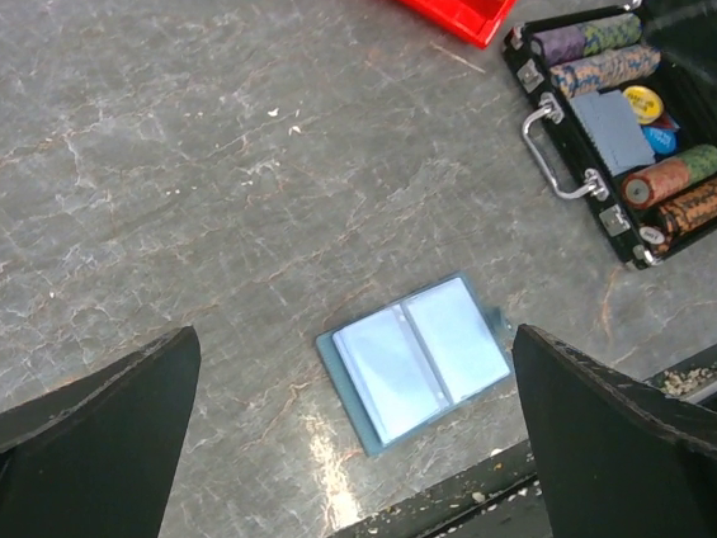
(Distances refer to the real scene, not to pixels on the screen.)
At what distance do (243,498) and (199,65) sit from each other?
14.29 inches

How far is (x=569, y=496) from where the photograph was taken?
11.0 centimetres

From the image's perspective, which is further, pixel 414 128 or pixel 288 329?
pixel 414 128

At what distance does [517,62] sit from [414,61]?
122 mm

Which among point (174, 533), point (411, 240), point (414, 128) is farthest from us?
point (414, 128)

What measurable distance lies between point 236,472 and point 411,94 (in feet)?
1.287

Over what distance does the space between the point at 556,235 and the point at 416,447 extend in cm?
27.0

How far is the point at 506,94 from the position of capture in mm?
610

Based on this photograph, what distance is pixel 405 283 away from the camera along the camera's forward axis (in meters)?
0.490

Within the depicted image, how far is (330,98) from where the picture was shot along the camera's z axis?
52.6cm

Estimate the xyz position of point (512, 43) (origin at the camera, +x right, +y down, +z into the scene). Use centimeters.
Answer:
(17.0, -24.9, 60.6)

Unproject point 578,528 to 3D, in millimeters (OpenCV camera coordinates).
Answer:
(43, 51, 106)

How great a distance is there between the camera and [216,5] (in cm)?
51.5

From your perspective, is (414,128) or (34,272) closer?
(34,272)

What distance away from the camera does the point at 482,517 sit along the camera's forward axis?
1.460 ft

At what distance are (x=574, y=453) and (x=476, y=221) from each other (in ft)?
1.462

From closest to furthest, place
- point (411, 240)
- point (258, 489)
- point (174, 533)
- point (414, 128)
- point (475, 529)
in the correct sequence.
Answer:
point (174, 533), point (258, 489), point (475, 529), point (411, 240), point (414, 128)

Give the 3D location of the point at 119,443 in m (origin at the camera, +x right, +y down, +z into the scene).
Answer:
(-0.043, 0.032, 0.100)

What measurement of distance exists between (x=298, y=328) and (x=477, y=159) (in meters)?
0.264

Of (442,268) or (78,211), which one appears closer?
(78,211)

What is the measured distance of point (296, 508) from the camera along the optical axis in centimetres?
40.0

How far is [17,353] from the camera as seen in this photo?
1.217ft

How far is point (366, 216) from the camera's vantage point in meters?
0.498
